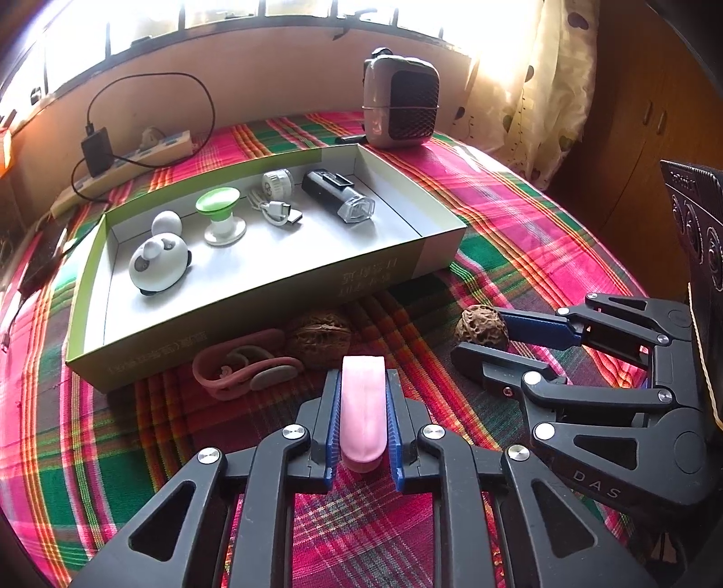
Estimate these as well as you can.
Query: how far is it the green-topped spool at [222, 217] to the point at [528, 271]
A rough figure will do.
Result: roughly 9 in
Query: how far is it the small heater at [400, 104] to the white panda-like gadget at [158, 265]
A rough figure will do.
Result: roughly 12 in
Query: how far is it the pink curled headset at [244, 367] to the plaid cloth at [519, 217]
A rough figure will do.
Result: roughly 12 in
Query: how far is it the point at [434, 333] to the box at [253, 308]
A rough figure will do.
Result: roughly 4 in
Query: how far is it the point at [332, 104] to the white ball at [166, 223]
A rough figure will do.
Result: roughly 18 in
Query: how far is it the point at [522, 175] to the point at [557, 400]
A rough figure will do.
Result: roughly 32 in
